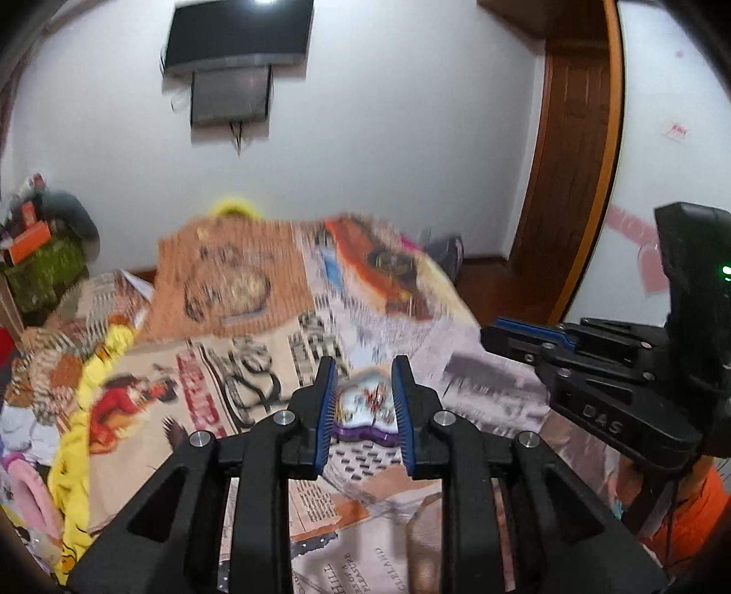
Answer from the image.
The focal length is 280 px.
What's the depth of the spot at <567, 149> in this frame in m? Round it. -> 1.4 m, roughly.
Which is at a greater distance from the camera, the spot at <510, 294> or the spot at <228, 366>? -> The spot at <510, 294> is further.
Camera-to-spot at <192, 207> range in m? Round it. -> 1.2 m or so.
